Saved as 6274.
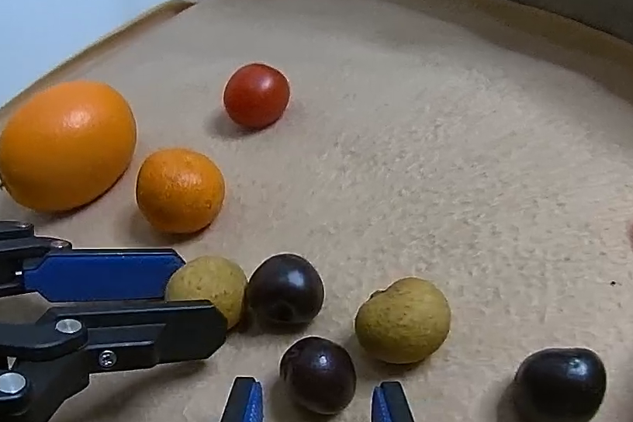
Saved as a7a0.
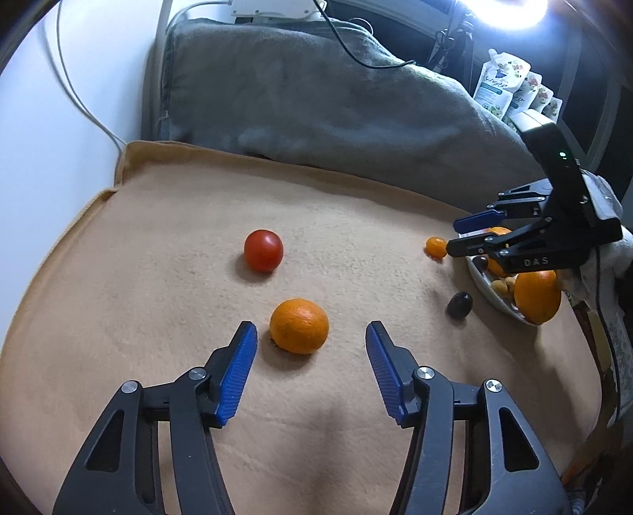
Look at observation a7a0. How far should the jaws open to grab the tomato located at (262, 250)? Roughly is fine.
1in
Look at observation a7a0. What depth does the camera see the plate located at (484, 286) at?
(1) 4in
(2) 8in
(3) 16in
(2)
